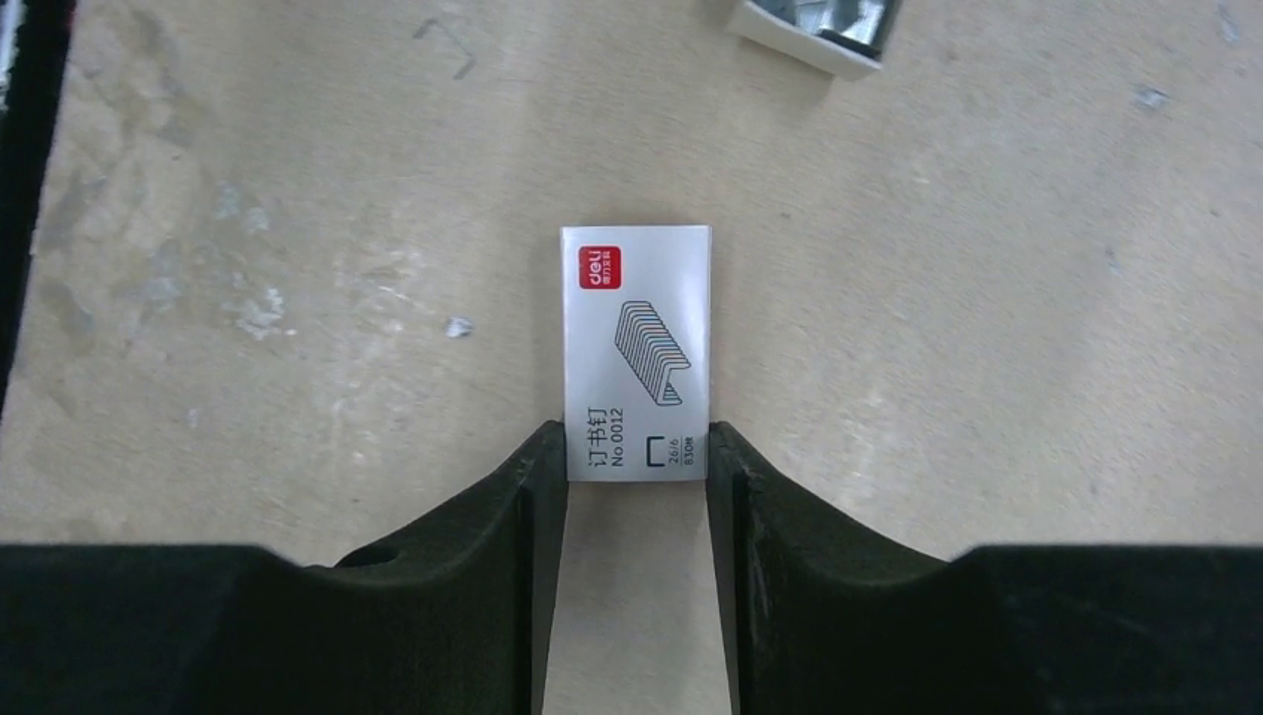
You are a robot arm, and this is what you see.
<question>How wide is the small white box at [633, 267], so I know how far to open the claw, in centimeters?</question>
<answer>about 3.0cm</answer>
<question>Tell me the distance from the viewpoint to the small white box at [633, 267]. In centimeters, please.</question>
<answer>about 13.3cm</answer>
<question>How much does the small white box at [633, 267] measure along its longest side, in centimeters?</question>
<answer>about 5.3cm</answer>
